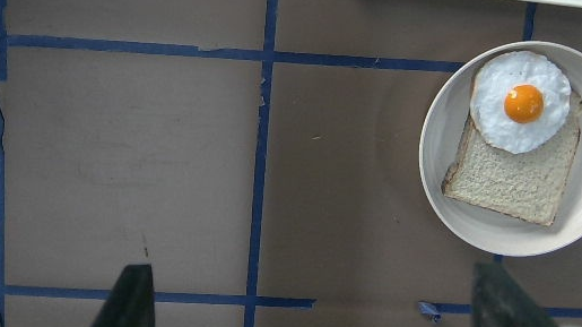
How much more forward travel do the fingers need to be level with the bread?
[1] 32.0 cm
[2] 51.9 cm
1
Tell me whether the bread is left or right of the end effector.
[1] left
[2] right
2
